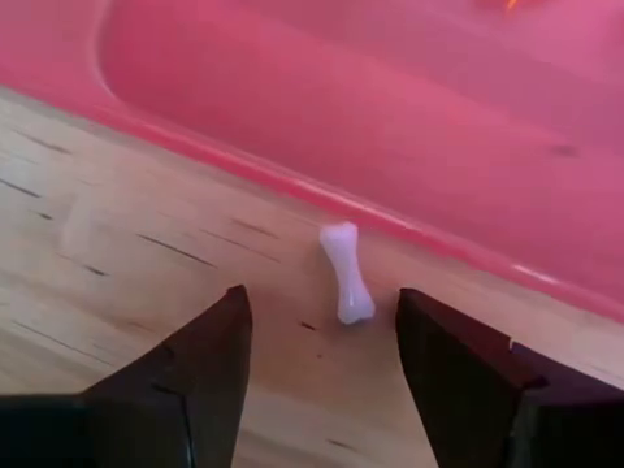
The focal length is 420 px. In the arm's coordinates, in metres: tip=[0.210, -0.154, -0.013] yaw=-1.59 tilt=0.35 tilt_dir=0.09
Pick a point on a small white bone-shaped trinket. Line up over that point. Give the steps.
Small white bone-shaped trinket: pixel (345, 271)
Where the gripper would land: (329, 305)
Gap right in the image: about 0.004 m
Gap up in the image: about 0.009 m
Image right, in the arm's axes = (cos(yaw), sin(yaw)) = (cos(-1.59), sin(-1.59)) = (-0.019, -1.000)
Image up, in the arm's axes = (-sin(yaw), cos(yaw)) = (1.000, -0.019)
Move = gap right * image right + gap up * image up = 0.004 * (-0.019, -1.000) + 0.009 * (1.000, -0.019) = (0.009, -0.004) m
Goal = tip + move = (0.210, -0.154) + (0.009, -0.004) = (0.219, -0.158) m
Length of the move = sqrt(0.009^2 + (-0.004)^2) = 0.010 m
Lined up before the move (within 0.02 m)? 0.010 < 0.02, so yes
